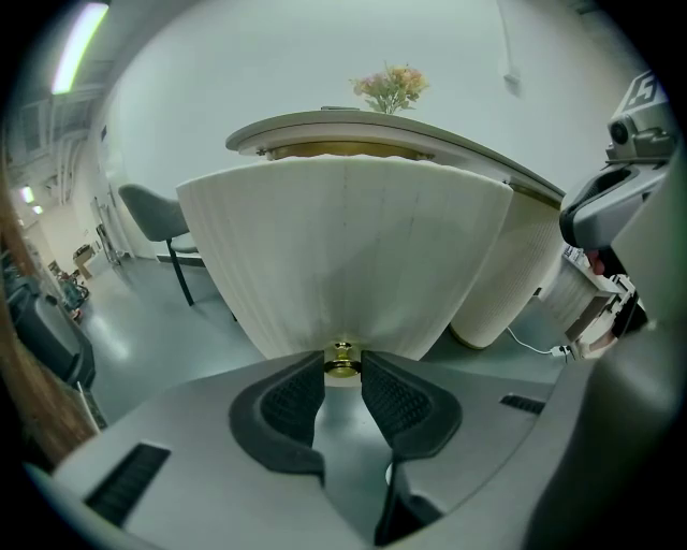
The small brass knob at column 341, row 365 sits 0.099 m from the camera.
From where the picture was taken, the point at column 371, row 148 is about 0.212 m away.
For the point at column 391, row 417 versus the point at column 487, row 288, the deeper object is the point at column 487, row 288.
The depth of the point at column 333, row 335 is 0.103 m.
The distance of the small brass knob at column 341, row 365 from the point at column 487, row 288 is about 0.760 m.
Measured from the camera, the farther of the point at column 213, row 347 and the point at column 364, row 146 is the point at column 213, row 347.
The camera is separated from the point at column 219, row 153 by 0.682 m.
The distance of the point at column 333, row 335 from the point at column 213, row 347 is about 0.958 m.
